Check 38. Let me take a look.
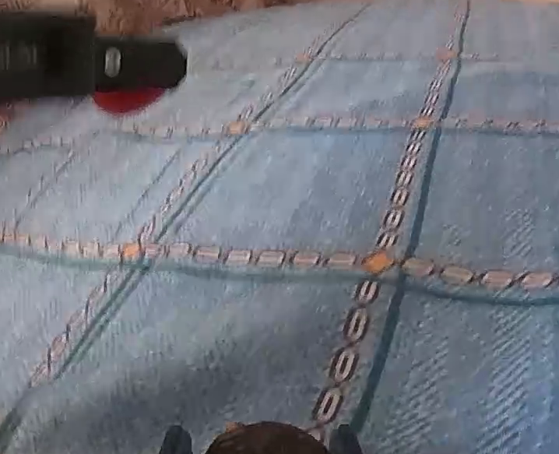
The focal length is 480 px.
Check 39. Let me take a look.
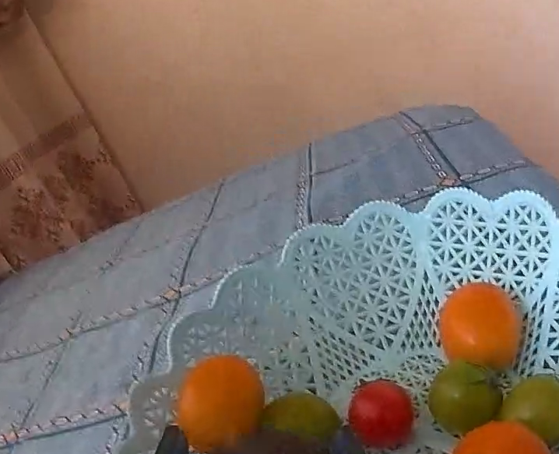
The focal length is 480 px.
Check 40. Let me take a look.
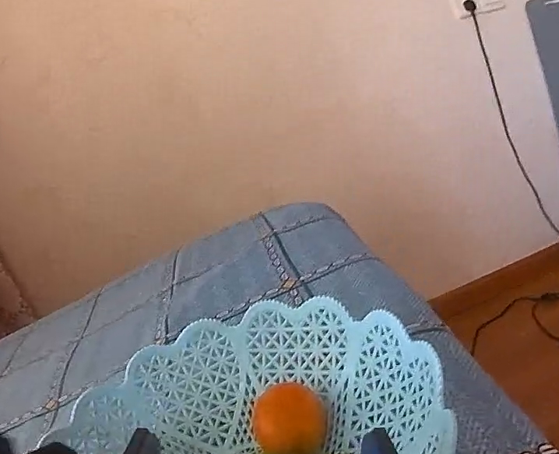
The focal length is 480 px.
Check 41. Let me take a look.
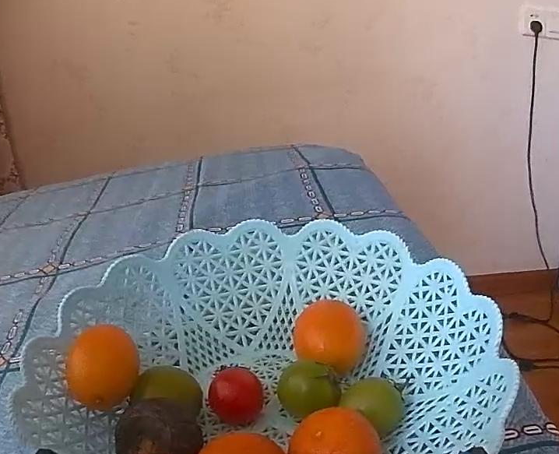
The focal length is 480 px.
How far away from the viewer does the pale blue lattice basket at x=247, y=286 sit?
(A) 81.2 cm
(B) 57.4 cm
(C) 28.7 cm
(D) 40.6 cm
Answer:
C
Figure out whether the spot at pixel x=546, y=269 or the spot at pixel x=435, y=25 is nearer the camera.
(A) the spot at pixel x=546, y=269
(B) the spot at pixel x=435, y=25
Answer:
B
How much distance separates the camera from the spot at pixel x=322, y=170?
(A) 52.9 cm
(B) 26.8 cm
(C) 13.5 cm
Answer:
A
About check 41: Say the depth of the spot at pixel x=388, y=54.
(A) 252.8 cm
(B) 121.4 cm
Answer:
B
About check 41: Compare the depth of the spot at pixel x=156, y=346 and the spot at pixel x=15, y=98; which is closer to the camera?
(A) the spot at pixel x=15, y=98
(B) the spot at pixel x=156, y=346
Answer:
B
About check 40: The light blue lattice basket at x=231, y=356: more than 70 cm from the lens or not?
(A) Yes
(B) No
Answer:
B
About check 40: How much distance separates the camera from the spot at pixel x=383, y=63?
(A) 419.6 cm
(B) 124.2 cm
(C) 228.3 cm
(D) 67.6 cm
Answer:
B
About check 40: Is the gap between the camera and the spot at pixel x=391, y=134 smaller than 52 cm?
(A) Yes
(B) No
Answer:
B
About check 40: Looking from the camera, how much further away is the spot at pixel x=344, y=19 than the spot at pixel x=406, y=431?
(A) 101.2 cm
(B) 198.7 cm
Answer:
A
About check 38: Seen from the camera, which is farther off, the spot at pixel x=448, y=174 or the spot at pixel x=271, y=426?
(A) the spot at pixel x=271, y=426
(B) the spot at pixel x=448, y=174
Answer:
B
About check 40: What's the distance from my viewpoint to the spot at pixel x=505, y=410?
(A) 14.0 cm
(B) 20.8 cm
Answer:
B
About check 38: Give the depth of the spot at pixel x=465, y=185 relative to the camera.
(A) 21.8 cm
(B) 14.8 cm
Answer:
A
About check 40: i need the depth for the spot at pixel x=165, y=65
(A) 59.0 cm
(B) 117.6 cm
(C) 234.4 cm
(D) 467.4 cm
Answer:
B
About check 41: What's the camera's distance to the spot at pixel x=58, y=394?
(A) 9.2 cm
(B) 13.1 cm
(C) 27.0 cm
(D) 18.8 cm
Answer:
D
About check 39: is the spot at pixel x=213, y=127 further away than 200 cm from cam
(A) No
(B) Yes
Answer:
A
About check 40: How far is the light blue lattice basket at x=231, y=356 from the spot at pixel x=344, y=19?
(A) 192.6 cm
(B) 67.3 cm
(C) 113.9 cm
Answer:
C
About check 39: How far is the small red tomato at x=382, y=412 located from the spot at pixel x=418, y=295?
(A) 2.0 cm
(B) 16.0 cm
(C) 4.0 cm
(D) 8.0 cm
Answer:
D
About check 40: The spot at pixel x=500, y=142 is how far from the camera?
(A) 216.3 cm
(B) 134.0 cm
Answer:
B
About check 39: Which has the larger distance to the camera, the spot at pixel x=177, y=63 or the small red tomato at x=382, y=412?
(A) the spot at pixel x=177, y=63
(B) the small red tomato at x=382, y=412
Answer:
A
